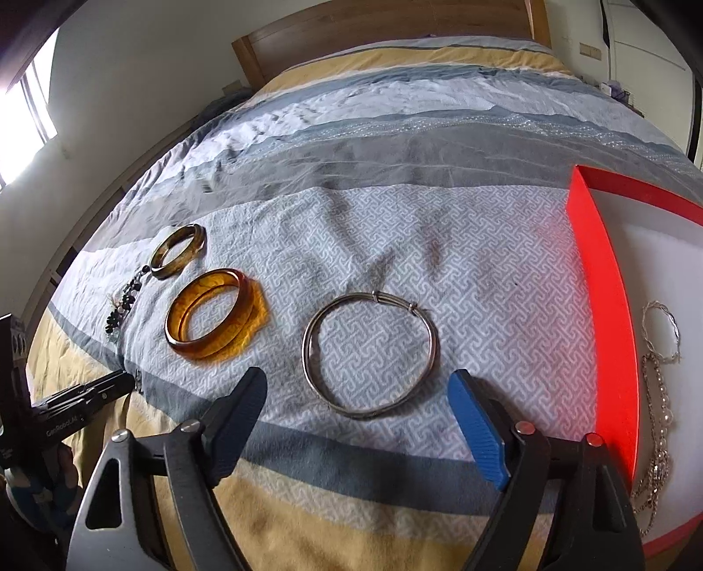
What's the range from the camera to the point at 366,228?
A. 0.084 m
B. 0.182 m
B
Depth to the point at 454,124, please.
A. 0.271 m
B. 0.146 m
A
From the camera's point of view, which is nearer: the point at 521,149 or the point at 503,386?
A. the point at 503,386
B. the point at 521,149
A
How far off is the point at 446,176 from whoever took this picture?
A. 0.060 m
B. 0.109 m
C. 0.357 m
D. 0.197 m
D
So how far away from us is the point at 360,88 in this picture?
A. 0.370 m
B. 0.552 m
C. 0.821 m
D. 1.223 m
B
